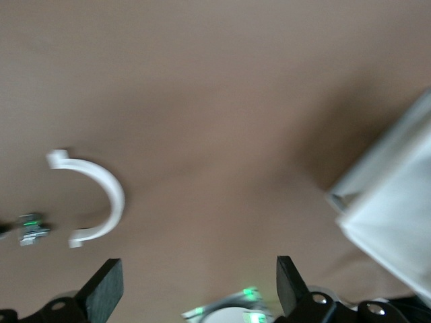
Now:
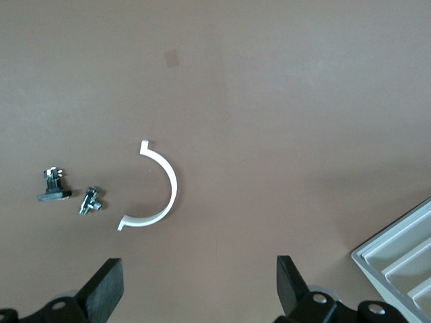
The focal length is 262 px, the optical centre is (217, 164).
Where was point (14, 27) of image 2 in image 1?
out of view
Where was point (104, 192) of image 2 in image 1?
[44, 214]
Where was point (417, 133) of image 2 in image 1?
[377, 42]
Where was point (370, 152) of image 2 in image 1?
[324, 83]
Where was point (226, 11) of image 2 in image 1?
out of view
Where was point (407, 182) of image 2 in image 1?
[373, 104]
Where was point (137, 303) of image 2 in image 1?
[130, 295]
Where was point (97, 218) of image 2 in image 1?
[48, 242]
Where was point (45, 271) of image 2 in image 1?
[26, 298]
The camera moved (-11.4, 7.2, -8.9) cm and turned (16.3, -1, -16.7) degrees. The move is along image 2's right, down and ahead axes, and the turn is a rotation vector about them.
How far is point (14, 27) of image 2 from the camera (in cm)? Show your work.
Same point in image 1: out of view, so can't triangulate
Estimated depth ≈ 48.3 cm
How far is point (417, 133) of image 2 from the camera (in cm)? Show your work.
Same point in image 1: (377, 42)
Lens distortion: small
Without the rotation = (377, 42) rotated by (-16.3, 1, 16.7) degrees = (390, 170)
Disparity in y = 170 - 133 = 37 px
Pixels from centre = 170 - 164 = 6 px
Depth = (focal length · move down - pixels from centre · move ahead) / disparity = (262 · 7.2 - 6 · (-8.9)) / 37 = (1886.4 - (-53.4)) / 37 = 1939.8 / 37 = 52.4 cm
